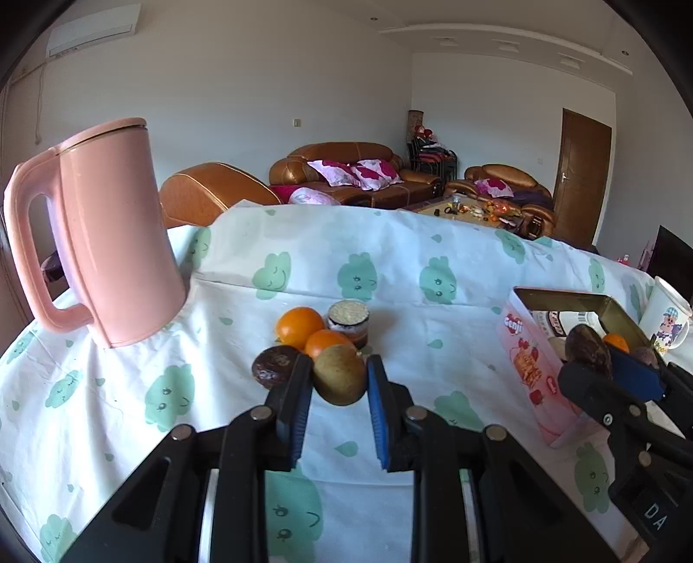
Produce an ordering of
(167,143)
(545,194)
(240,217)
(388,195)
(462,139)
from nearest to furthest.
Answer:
(240,217), (167,143), (388,195), (545,194), (462,139)

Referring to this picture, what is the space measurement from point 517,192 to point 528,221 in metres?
0.53

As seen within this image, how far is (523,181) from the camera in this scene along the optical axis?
280.3 cm

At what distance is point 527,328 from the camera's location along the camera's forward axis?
18.0cm

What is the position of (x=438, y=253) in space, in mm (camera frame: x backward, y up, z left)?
(-294, 50, -117)

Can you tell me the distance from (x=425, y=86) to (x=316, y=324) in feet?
16.31

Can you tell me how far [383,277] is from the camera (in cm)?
29.5

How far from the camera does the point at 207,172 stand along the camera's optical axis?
41.32 inches

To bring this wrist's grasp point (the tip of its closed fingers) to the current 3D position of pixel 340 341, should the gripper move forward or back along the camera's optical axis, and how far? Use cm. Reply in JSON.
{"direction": "forward", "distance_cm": 5.7}

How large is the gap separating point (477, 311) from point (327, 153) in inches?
107.19

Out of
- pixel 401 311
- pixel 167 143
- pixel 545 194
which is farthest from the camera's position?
pixel 545 194

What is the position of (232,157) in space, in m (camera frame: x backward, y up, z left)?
(-2.022, 1.254, 0.959)

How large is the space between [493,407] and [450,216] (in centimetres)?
173.2

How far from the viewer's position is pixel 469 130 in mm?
3245

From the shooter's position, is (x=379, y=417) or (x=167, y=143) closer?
(x=379, y=417)

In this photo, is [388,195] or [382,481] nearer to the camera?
[382,481]

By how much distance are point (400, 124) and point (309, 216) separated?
4375mm

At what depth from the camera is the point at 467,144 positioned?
11.104 ft

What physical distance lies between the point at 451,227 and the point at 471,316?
120 mm

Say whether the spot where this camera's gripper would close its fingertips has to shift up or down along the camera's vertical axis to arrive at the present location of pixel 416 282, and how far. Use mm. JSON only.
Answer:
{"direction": "up", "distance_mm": 51}

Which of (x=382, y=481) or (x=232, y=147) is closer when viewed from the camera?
(x=382, y=481)

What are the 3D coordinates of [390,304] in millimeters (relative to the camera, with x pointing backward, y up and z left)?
(-264, -8, -52)

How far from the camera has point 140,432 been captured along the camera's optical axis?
0.424 feet

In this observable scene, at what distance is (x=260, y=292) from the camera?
0.907 feet

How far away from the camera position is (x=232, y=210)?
31.6 cm

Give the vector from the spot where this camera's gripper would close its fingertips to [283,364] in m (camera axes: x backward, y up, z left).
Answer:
(-0.043, -0.012, 0.038)

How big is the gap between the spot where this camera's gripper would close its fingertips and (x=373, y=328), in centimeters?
11.4
